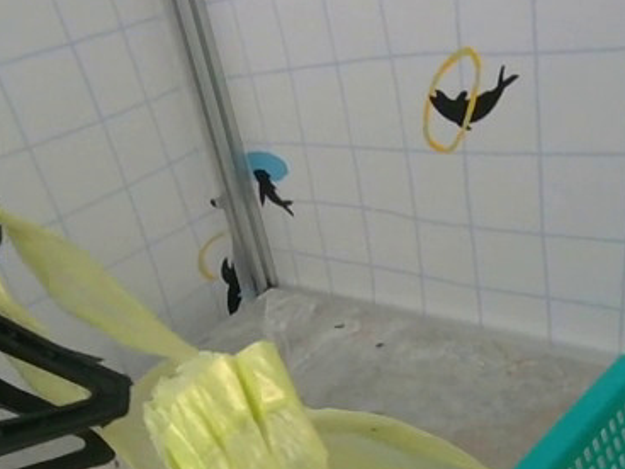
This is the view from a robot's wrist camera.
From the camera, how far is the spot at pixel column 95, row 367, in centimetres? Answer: Estimated at 24.0cm.
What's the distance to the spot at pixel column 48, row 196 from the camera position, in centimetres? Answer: The depth is 72.8cm.
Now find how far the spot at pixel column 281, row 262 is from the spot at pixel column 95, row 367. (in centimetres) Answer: That's roughly 70.9cm.
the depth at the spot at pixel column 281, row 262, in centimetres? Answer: I'd estimate 94.9cm.
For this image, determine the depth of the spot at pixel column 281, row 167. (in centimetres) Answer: Its depth is about 86.3cm.
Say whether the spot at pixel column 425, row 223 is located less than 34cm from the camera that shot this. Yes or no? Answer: No
